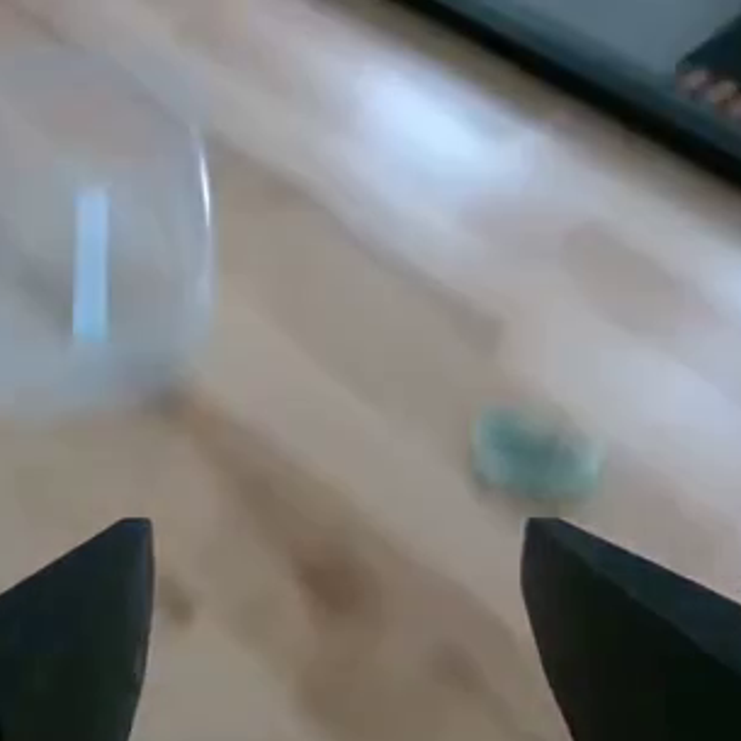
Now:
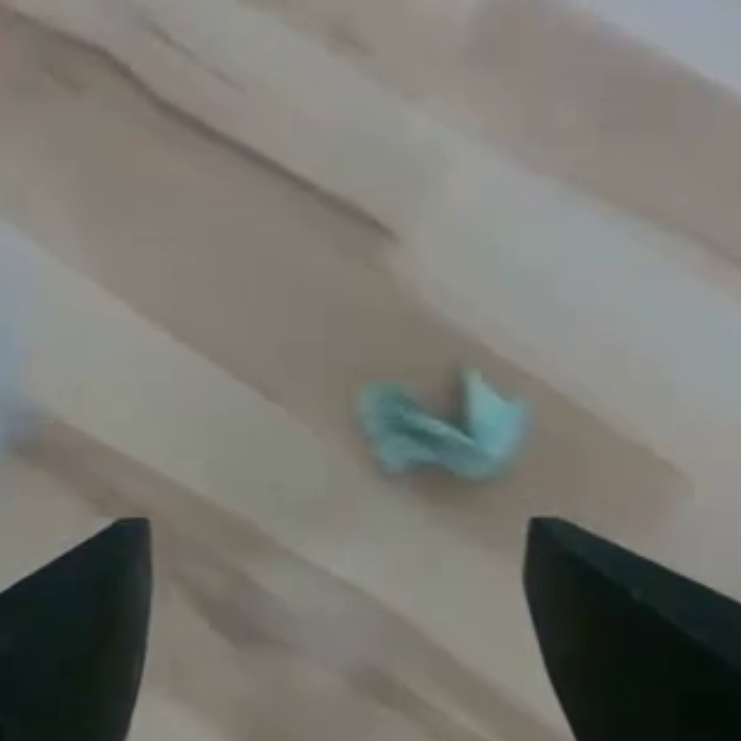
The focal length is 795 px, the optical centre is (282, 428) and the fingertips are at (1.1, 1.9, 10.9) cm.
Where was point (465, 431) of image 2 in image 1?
[552, 462]
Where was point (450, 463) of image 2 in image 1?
[539, 482]
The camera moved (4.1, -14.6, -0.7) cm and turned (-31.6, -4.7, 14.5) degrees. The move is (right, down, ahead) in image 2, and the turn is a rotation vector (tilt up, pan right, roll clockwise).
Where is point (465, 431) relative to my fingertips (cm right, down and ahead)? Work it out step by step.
In image 1: (552, 462)
Lens distortion: small
Without the rotation = (552, 462) rotated by (31.6, 4.7, -14.5) degrees = (619, -119)
Shift in y = -119 - 431 = -550 px
Pixels from centre = -119 - 428 = -547 px
Depth = (focal length · move down - pixels from centre · move ahead) / shift = (795 · (-14.6) - (-547) · (-0.7)) / (-550) = (-11607 - 382.9) / (-550) = -11989.9 / (-550) = 21.8 cm
Right of the camera = (x - centre x) · depth / focal length = (465 - 282) · 21.8 / 795 = 5.0 cm
Down from the camera = (y - centre y) · depth / focal length = (431 - 428) · 21.8 / 795 = 0.1 cm
Offset = (right, down, depth) - fingertips = (5.0, 0.1, 21.8) - (1.1, 1.9, 10.9) = (3.9, -1.8, 10.9) cm
Between the fingers? no
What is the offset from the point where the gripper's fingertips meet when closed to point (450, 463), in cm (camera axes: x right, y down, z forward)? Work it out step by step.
In image 1: (539, 482)
Lens distortion: small
Without the rotation = (539, 482) rotated by (31.6, 4.7, -14.5) degrees = (604, -86)
Shift in y = -86 - 463 = -549 px
Pixels from centre = -86 - 428 = -514 px
Depth = (focal length · move down - pixels from centre · move ahead) / shift = (795 · (-14.6) - (-514) · (-0.7)) / (-549) = (-11607 - 359.8) / (-549) = -11966.8 / (-549) = 21.8 cm
Right of the camera = (x - centre x) · depth / focal length = (450 - 282) · 21.8 / 795 = 4.6 cm
Down from the camera = (y - centre y) · depth / focal length = (463 - 428) · 21.8 / 795 = 1.0 cm
Offset = (right, down, depth) - fingertips = (4.6, 1.0, 21.8) - (1.1, 1.9, 10.9) = (3.5, -0.9, 10.9) cm
Between the fingers? no
